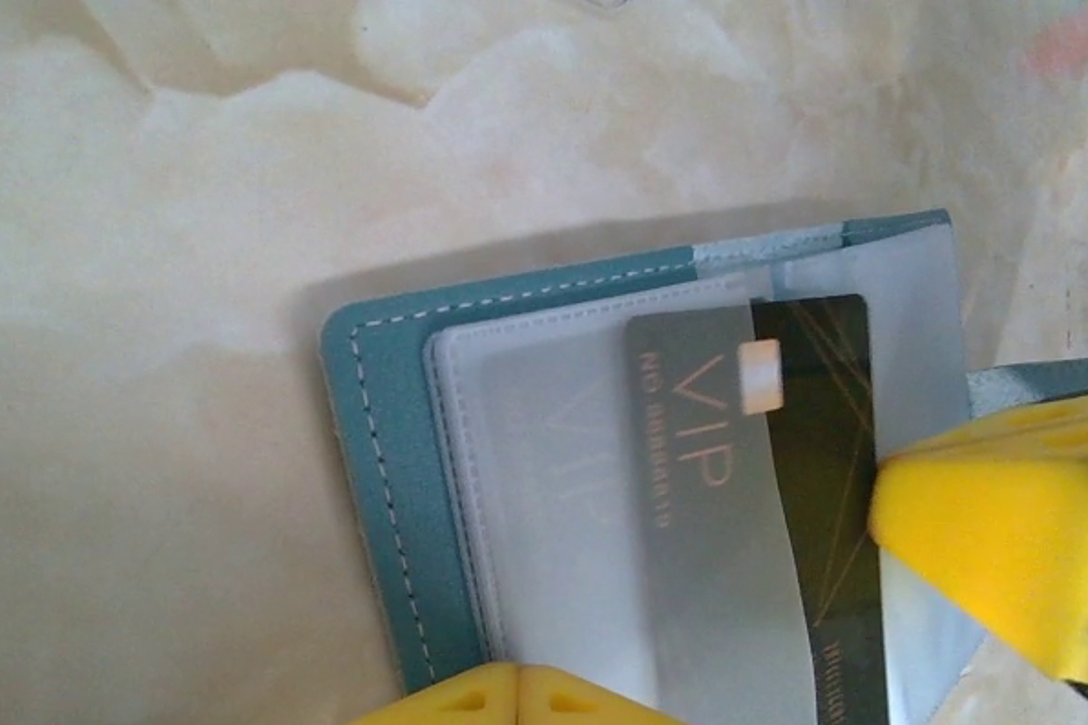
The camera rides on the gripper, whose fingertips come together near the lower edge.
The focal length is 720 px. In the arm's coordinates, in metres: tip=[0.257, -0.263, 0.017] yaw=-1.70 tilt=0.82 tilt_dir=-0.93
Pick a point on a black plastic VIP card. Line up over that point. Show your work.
Black plastic VIP card: pixel (751, 399)
Where the gripper would land: (489, 694)
Error right in the image: about 0.036 m
Error up in the image: about 0.043 m
Image right, in the arm's axes = (cos(yaw), sin(yaw)) = (cos(-1.70), sin(-1.70)) = (-0.129, -0.992)
Image up, in the arm's axes = (-sin(yaw), cos(yaw)) = (0.992, -0.129)
Move = error right * image right + error up * image up = 0.036 * (-0.129, -0.992) + 0.043 * (0.992, -0.129) = (0.038, -0.041) m
Goal = tip + move = (0.257, -0.263) + (0.038, -0.041) = (0.295, -0.304) m
Length of the move = sqrt(0.038^2 + (-0.041)^2) = 0.056 m
Lined up already (within 0.02 m)? 0.056 >= 0.02, so no
